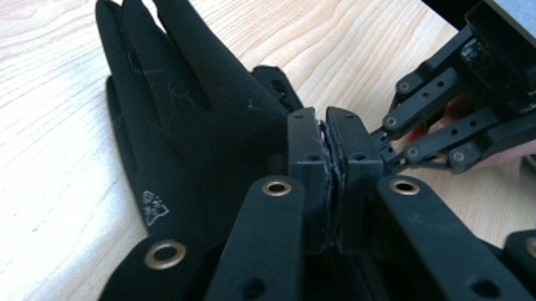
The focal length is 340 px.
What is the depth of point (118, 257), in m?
0.15
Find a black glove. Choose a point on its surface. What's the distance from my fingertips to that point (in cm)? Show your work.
Where the fingertips would meet: pixel (328, 148), depth ≈ 11.2 cm
Black glove: pixel (198, 118), depth ≈ 17.1 cm
Forward = object depth − fingertip depth = 17.1 − 11.2 = 5.9 cm
Right of the fingertips ≈ -6.1 cm
Down from the fingertips ≈ -1.4 cm
Distance = √(forward² + right² + down²) = √(5.9² + (-6.1)² + (-1.4)²) = 8.6 cm
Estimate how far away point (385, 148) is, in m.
0.19
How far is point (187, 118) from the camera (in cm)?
17.2
